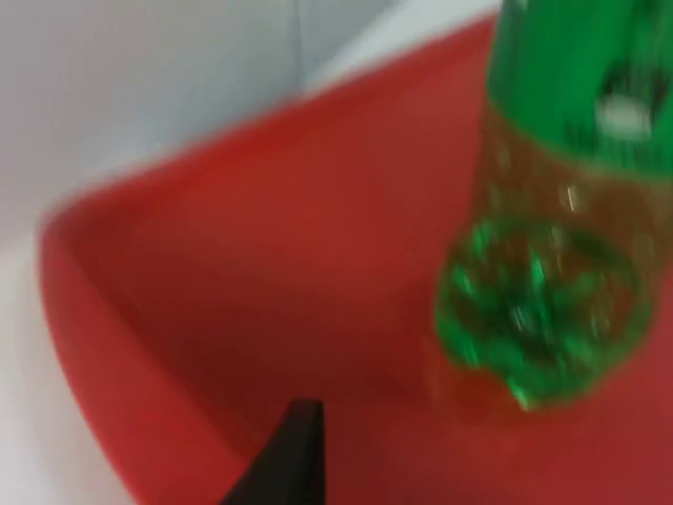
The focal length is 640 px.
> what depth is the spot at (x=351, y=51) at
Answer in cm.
36.0
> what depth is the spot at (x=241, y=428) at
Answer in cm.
18.3
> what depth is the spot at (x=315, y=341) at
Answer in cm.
20.8
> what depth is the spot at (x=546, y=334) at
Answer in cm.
16.5
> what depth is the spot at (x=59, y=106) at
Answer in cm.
22.5
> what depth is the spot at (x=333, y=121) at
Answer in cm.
28.6
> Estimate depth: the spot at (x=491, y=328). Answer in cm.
17.2
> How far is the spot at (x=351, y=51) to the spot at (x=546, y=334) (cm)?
24.2
